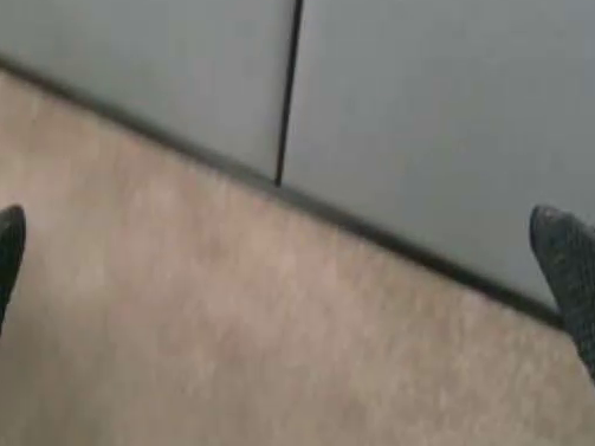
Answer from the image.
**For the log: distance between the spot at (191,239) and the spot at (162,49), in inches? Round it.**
6 inches

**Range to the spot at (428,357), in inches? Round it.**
22 inches

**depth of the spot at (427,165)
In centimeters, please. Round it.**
56 centimeters

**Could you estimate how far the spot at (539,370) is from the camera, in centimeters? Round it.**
57 centimeters

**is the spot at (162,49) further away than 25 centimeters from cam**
yes

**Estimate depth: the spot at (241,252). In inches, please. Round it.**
23 inches

